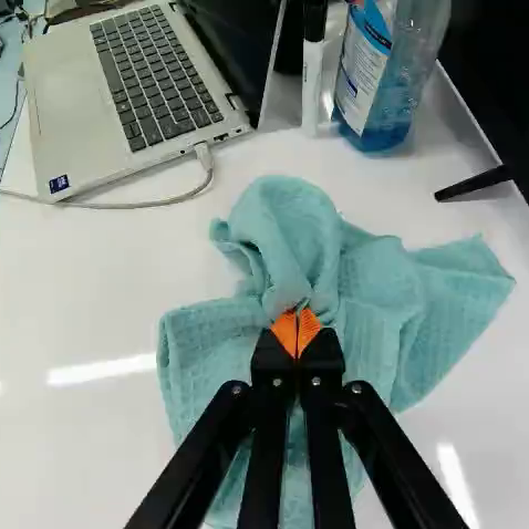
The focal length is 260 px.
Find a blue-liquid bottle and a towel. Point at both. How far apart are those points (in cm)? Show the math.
Blue-liquid bottle: pixel (393, 39), depth ≈ 19.2 cm
Towel: pixel (406, 310), depth ≈ 19.4 cm
Difference in the image plane ≈ 20.0 cm
Depth difference = 19.4 − 19.2 = 0.2 cm
Total distance = √(difference in the image plane² + depth difference²) = √(20.0² + 0.2²) = 20.0 cm
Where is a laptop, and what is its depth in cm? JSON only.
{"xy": [143, 83], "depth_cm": 30.8}
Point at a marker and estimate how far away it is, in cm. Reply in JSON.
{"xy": [310, 115], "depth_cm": 27.4}
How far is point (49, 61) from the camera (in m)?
0.328
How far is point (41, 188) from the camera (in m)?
0.257
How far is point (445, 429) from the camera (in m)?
0.191
